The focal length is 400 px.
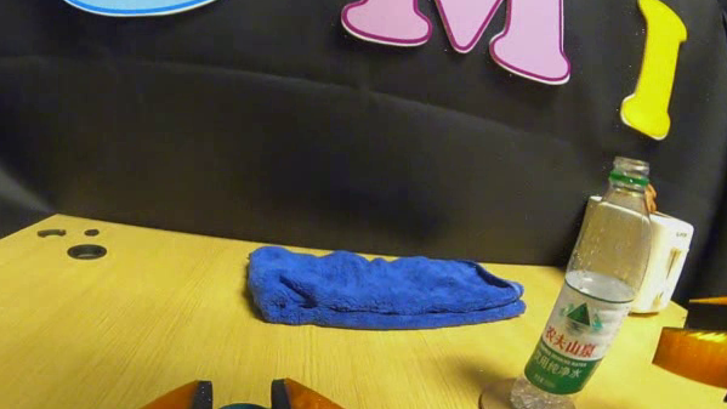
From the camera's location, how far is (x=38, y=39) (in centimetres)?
33.7

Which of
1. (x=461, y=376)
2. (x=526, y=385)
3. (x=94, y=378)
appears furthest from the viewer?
(x=461, y=376)

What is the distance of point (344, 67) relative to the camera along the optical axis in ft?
1.505

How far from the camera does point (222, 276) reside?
0.444 m

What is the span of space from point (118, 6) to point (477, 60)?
1.561ft

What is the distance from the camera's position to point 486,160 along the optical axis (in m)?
0.550

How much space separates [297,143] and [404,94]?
161 millimetres

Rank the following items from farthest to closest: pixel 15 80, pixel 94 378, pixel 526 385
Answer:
1. pixel 15 80
2. pixel 526 385
3. pixel 94 378

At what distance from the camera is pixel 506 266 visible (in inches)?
25.08

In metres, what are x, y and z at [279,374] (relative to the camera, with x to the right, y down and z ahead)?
(-0.058, 0.156, 0.279)

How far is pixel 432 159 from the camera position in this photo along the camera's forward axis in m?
0.537

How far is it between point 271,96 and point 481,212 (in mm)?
367

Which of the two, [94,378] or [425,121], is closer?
[94,378]

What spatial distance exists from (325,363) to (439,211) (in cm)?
33.4

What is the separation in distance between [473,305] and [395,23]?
0.394 metres

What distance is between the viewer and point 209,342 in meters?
0.301

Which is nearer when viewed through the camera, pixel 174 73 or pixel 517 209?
pixel 174 73

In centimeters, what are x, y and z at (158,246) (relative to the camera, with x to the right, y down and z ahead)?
(-29.1, 7.2, 49.2)

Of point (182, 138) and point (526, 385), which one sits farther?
point (182, 138)

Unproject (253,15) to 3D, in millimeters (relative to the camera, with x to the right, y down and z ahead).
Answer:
(-117, -265, 406)

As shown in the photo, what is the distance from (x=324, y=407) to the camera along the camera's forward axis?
0.391 ft

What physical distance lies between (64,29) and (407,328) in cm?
60.0

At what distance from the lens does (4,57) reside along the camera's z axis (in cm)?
32.9
